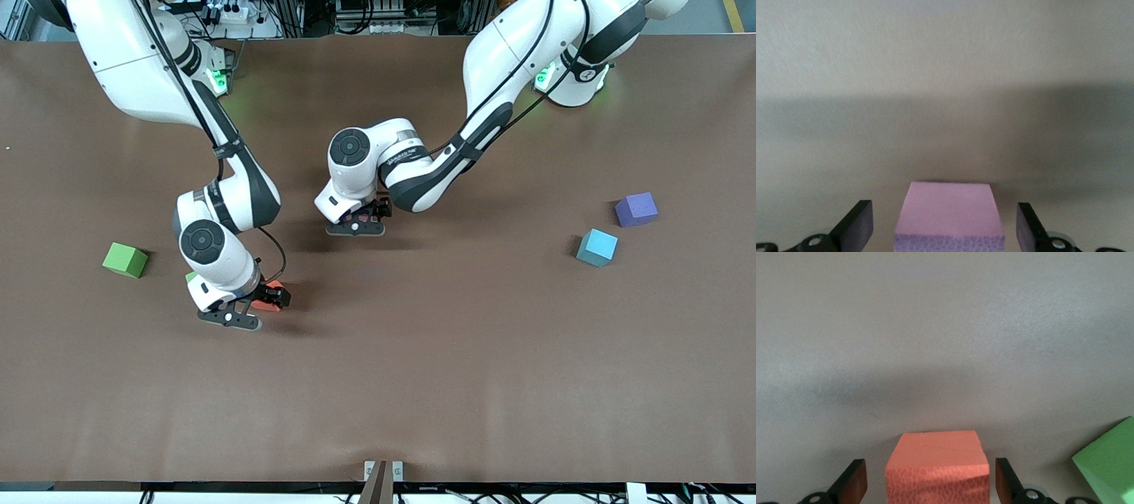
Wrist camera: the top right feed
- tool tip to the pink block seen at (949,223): 3.4 cm
